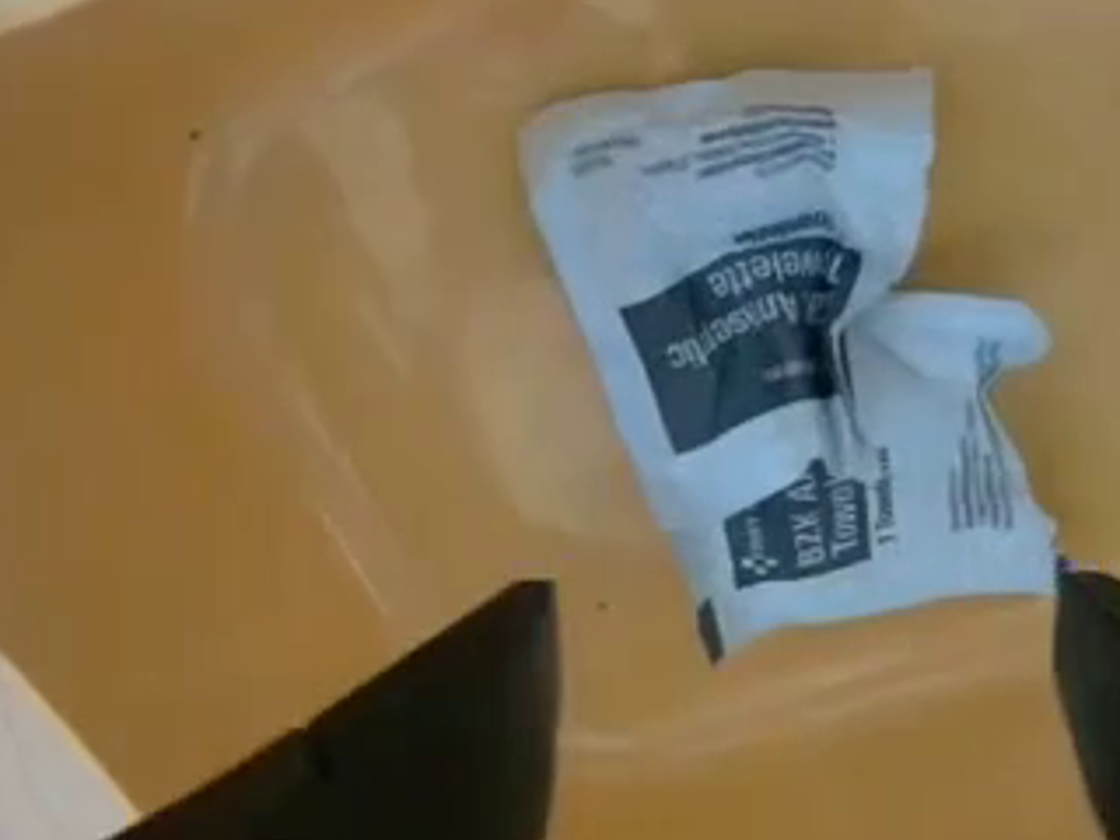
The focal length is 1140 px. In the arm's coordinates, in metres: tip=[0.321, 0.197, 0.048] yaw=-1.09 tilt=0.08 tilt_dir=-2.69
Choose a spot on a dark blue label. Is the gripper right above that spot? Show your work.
Dark blue label: at (789, 351)
Spot straight below the gripper: (777, 447)
Offset right in the picture ≈ 0.001 m
Offset up in the picture ≈ 0.012 m
Picture right, in the arm's axes = (cos(yaw), sin(yaw)) = (cos(-1.09), sin(-1.09)) = (0.462, -0.887)
Picture up, in the arm's axes = (-sin(yaw), cos(yaw)) = (0.887, 0.462)
Move = offset right * picture right + offset up * picture up = 0.001 * (0.462, -0.887) + 0.012 * (0.887, 0.462) = (0.011, 0.005) m
New position = tip + move = (0.321, 0.197) + (0.011, 0.005) = (0.332, 0.202) m
Distance to move = sqrt(0.011^2 + 0.005^2) = 0.012 m
Lined up (within 0.02 m)? 0.012 < 0.02, so yes
